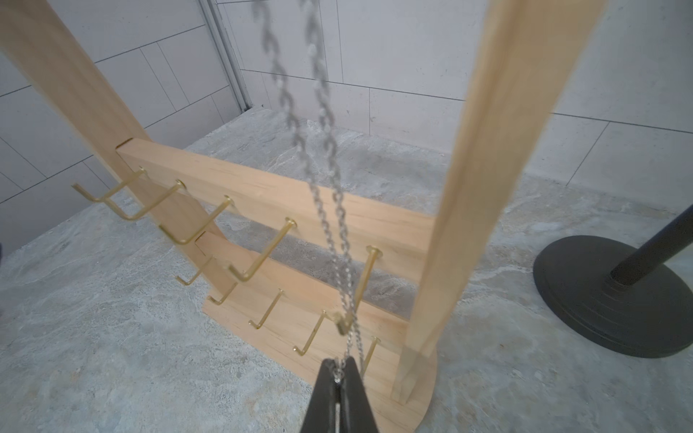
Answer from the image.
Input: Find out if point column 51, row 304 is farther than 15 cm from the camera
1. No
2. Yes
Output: 2.
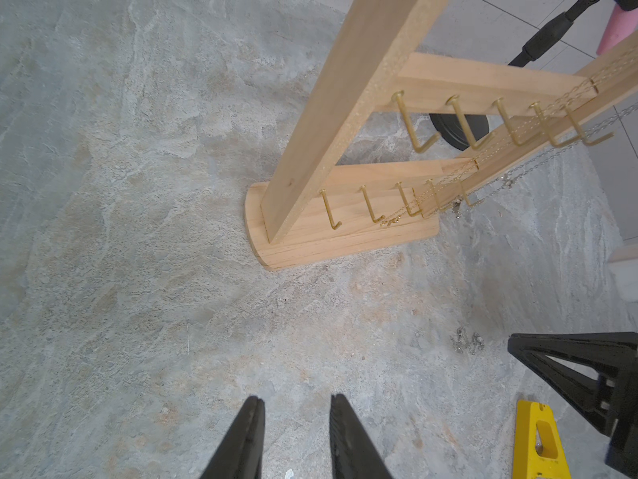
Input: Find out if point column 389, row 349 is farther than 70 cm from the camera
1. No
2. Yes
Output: 1.
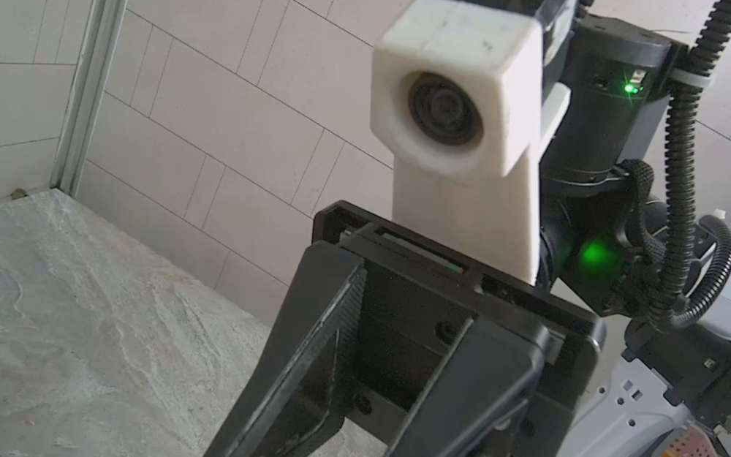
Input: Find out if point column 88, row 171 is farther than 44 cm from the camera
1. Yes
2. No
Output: 1.
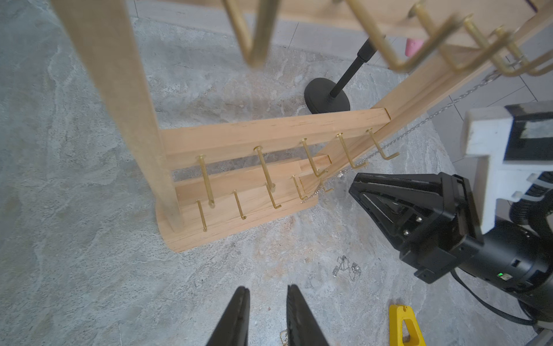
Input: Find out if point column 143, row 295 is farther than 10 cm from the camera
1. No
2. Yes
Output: 2.
